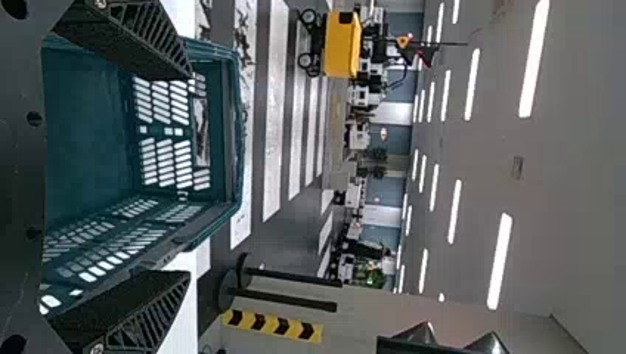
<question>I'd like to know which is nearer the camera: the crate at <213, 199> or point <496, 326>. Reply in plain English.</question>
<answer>The closer one is the crate at <213, 199>.</answer>
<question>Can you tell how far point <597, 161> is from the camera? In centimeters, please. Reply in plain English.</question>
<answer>It's 236 cm away.</answer>
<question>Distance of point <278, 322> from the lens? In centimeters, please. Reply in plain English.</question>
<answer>About 242 cm from the camera.</answer>
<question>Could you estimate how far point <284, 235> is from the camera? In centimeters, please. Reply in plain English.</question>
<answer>I'd say 412 cm.</answer>
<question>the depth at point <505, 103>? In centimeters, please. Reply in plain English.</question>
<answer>Its depth is about 419 cm.</answer>
